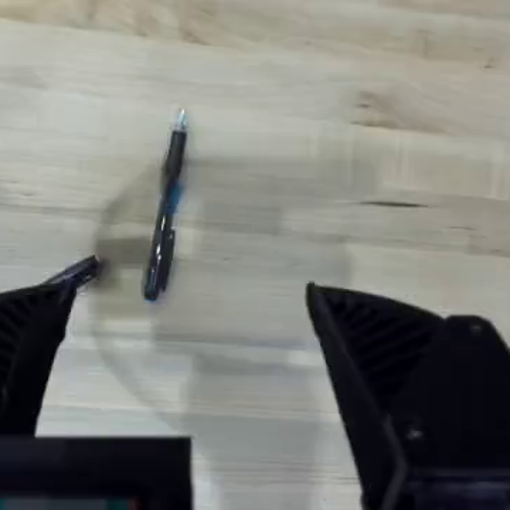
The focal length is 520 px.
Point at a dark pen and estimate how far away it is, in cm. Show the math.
Pixel: (165, 234)
Opposite edges: (153, 301), (184, 112)
Apparent span = √((184 − 153)² + (301 − 112)²) = 192 px
Real span ≈ 14.3 cm
Distance from the camera = focal length × real span ÷ apparent span = 520 × 14.3 ÷ 192 = 38.7 cm
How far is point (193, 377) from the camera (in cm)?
40.6
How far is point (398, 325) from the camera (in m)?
0.169
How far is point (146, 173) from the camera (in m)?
0.388
